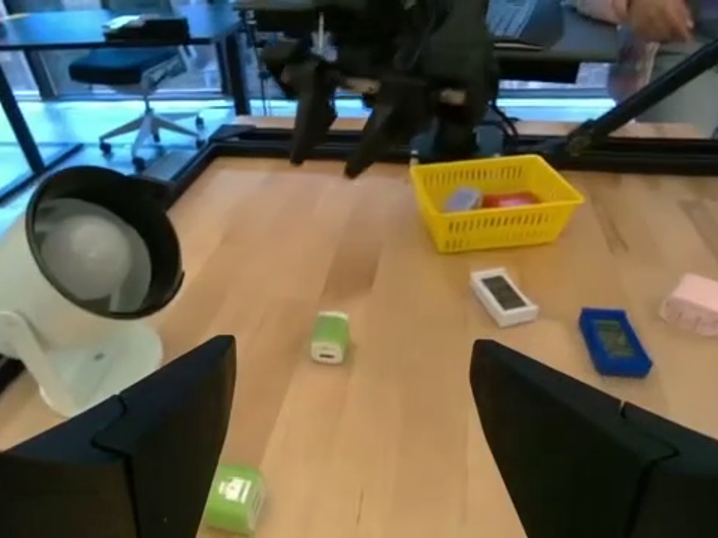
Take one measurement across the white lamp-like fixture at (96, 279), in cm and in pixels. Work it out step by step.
Real size ≈ 14.1 cm
Edge pixels: (20, 357), (163, 211)
Apparent size = √((163 - 20)² + (357 - 211)²) = 204 px
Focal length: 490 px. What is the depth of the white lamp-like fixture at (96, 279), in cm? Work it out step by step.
Depth = focal length × real size / apparent size = 490 × 14.1 / 204 = 33.9 cm
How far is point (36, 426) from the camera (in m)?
0.379
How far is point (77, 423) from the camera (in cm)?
6.6
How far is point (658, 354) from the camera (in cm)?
38.7
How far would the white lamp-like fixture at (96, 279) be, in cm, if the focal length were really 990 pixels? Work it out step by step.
Depth = focal length × real size / apparent size = 990 × 14.1 / 204 = 68.4 cm
